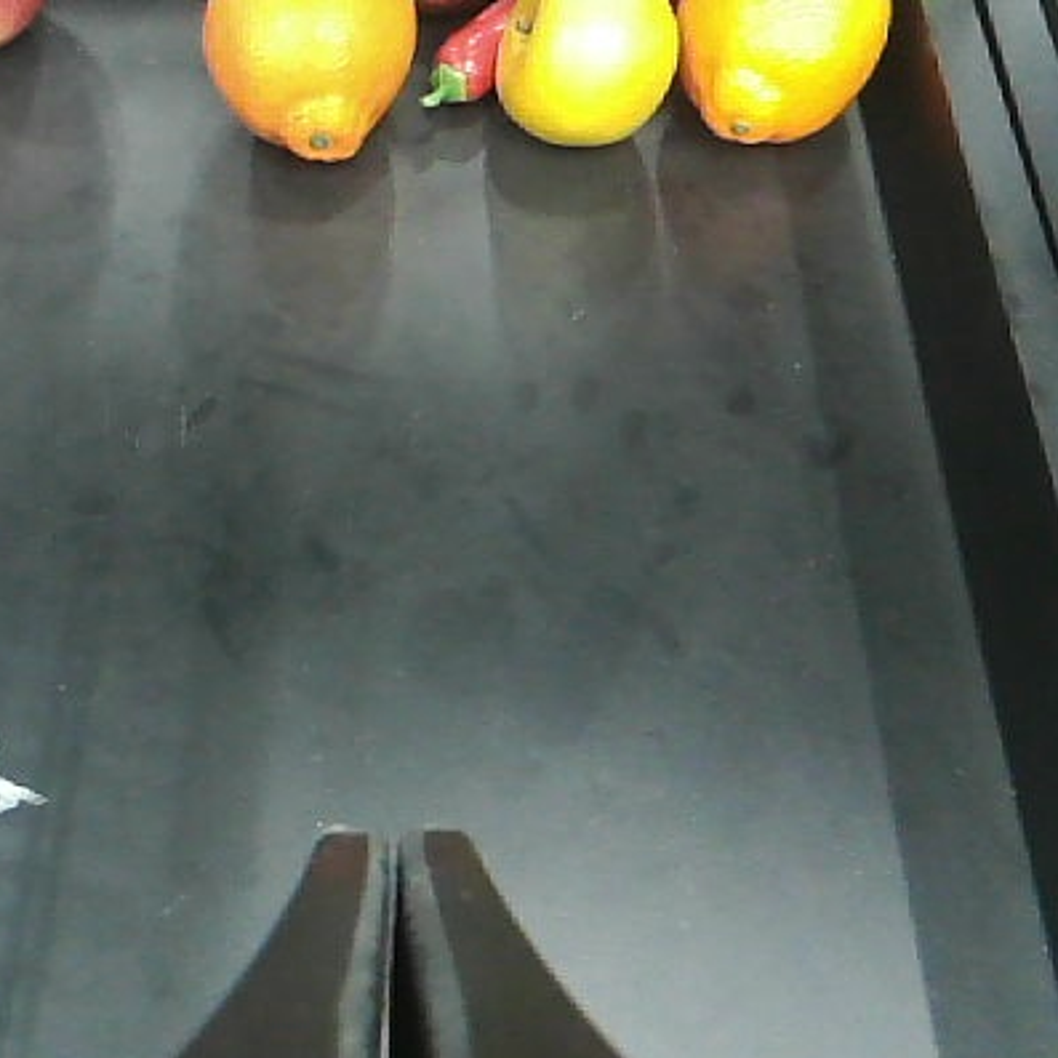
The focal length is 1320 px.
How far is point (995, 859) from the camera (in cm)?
47.4
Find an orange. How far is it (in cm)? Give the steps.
Location: (310, 73)
Opposite edges: (214, 81), (403, 81)
Apparent size = 403 - 214 = 189 px
True size ≈ 8.4 cm
Distance from the camera = focal length · true size / apparent size = 1320 · 8.4 / 189 = 58.7 cm
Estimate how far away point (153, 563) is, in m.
0.52
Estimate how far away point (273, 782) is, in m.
0.48
